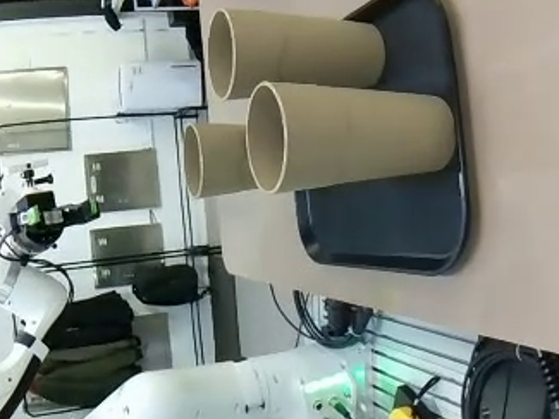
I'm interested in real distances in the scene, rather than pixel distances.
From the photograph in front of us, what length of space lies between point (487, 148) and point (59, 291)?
0.820 m

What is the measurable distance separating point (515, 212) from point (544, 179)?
1.56 inches

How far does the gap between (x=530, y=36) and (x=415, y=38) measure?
14.5cm

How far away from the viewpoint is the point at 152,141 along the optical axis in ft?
14.036

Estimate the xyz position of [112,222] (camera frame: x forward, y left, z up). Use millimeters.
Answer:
(4132, 1127, -77)

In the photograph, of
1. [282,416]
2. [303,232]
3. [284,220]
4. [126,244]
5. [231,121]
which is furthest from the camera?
[126,244]

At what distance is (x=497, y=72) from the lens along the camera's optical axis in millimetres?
452

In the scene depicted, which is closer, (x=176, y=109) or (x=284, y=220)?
(x=284, y=220)

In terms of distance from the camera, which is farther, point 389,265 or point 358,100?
point 389,265

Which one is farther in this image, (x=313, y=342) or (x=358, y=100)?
(x=313, y=342)

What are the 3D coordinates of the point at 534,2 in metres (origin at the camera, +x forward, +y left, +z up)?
(0.406, -0.182, 0.150)

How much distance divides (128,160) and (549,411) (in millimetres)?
3877

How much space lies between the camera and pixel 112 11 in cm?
340.3

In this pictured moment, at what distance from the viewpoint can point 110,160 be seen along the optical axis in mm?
4157

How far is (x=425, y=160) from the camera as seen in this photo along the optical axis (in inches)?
19.78

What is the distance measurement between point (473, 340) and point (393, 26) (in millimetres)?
387

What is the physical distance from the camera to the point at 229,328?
13.804ft

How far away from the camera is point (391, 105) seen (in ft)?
1.591

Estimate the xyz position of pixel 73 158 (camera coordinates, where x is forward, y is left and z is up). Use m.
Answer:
(4.066, 1.387, 0.362)

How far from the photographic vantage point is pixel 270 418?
97.0cm

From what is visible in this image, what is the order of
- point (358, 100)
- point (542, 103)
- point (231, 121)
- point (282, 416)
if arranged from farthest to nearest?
point (231, 121)
point (282, 416)
point (358, 100)
point (542, 103)

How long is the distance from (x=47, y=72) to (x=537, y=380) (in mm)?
4084

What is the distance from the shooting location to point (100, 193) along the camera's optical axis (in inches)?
162.08
